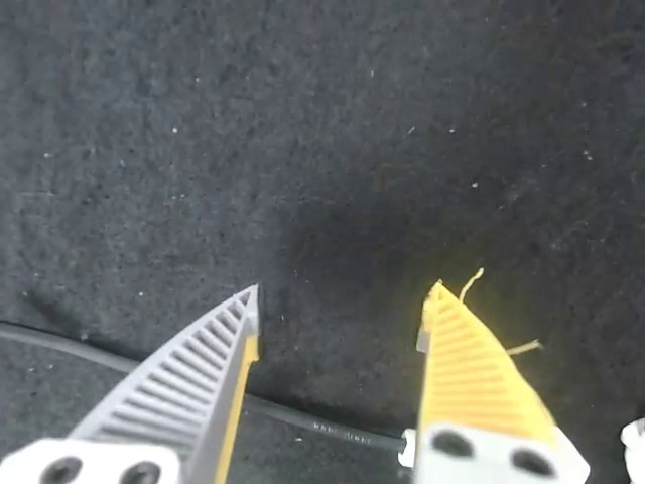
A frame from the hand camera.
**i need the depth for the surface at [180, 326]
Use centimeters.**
14.0 cm

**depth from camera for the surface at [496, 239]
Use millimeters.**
137 mm

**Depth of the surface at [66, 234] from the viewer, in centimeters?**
12.9 cm

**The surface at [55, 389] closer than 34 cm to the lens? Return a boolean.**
true

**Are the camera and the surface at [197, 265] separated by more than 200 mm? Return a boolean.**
false

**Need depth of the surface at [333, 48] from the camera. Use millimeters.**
118 mm

